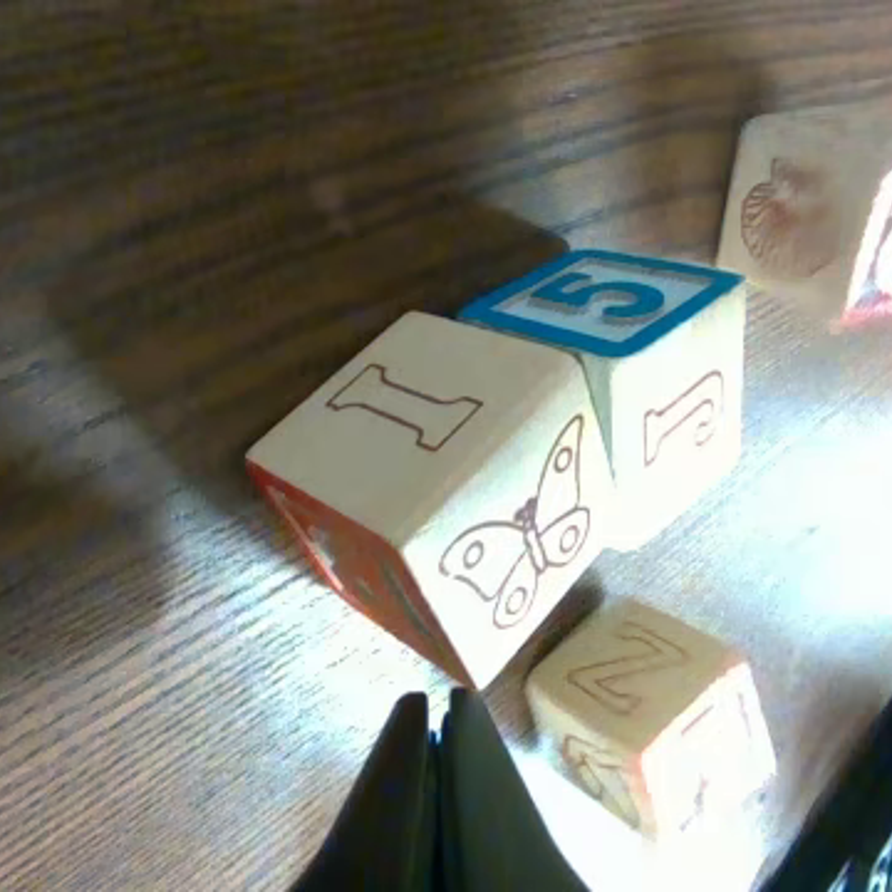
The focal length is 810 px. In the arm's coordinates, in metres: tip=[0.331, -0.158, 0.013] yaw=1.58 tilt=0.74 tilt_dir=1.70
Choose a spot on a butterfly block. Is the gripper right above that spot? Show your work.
Butterfly block: at (429, 472)
Spot straight below the gripper: (308, 630)
Gap right in the image ≈ 0.000 m
Gap up in the image ≈ 0.033 m
Image right, in the arm's axes = (cos(yaw), sin(yaw)) = (cos(1.58), sin(1.58)) = (-0.009, 1.000)
Image up, in the arm's axes = (-sin(yaw), cos(yaw)) = (-1.000, -0.009)
Move = gap right × image right + gap up × image up = 0.000 × (-0.009, 1.000) + 0.033 × (-1.000, -0.009) = (-0.033, 0.000) m
Target = tip + move = (0.331, -0.158) + (-0.033, 0.000) = (0.298, -0.158) m
Length of the move = √((-0.033)² + 0.000²) = 0.033 m
Lined up (within 0.02 m)? 0.033 ≥ 0.02, so no
